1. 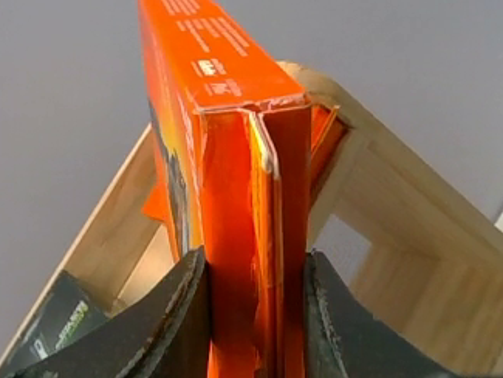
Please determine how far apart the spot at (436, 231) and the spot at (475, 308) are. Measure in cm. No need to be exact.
8
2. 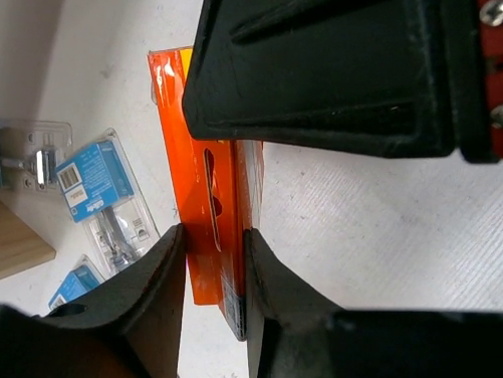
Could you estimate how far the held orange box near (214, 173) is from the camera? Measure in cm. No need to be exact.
13
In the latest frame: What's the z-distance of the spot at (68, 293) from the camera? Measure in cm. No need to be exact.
49
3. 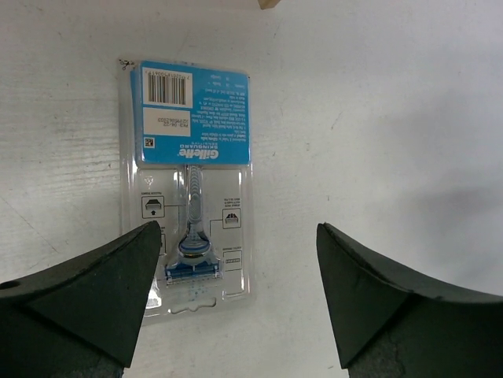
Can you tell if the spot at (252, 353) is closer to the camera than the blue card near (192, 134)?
no
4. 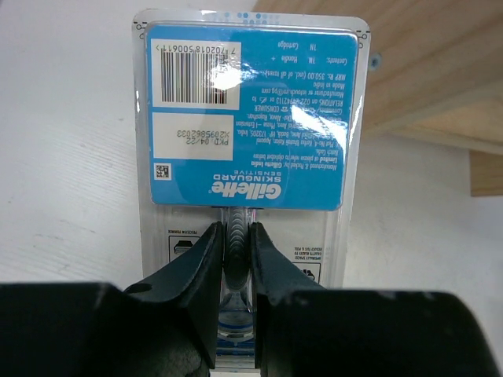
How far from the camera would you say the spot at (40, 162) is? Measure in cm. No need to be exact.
29
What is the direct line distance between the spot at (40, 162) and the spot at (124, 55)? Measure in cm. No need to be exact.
14
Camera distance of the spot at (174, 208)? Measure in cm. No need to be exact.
15
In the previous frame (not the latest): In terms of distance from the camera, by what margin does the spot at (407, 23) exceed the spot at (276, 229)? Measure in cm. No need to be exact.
7
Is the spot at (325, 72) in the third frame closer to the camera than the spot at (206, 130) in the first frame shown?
no
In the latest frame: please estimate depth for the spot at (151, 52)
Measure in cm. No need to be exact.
12
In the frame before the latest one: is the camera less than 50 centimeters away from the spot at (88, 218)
yes
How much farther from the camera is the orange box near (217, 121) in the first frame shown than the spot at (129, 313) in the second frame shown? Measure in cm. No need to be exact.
5
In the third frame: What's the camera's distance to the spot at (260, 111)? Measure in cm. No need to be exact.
27
